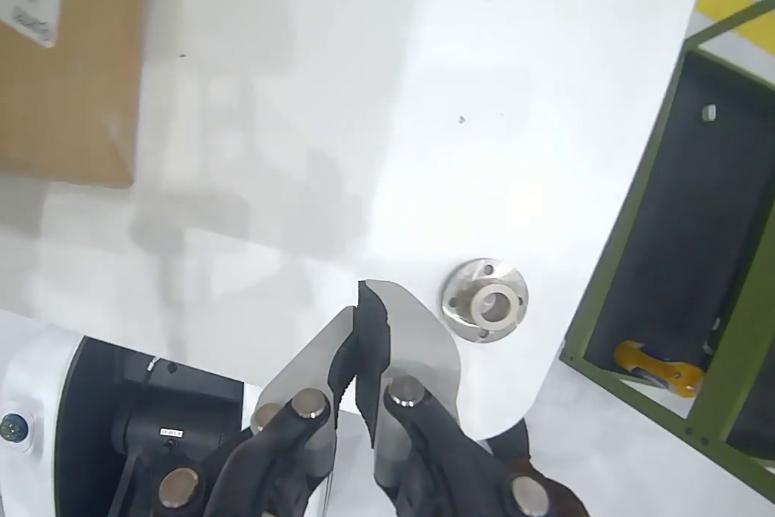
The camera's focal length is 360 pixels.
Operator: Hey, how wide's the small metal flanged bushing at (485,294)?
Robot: 6.0 centimetres
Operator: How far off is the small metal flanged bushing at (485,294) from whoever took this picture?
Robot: 23.0 centimetres
